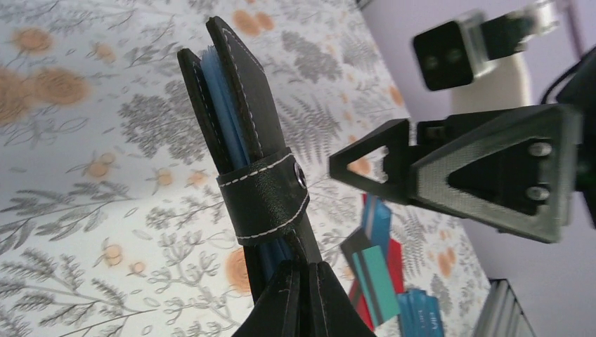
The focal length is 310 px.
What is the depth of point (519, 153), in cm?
14.8
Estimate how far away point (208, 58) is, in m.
0.086
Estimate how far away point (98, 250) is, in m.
0.202
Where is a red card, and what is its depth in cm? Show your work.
Location: (393, 254)
Opposite edges: (393, 239), (396, 292)
Apparent size = sqrt((396 - 393)**2 + (292 - 239)**2) = 53 px
Real size ~ 7.1 cm
Depth = focal length * real size / apparent size = 310 * 7.1 / 53 = 41.5 cm
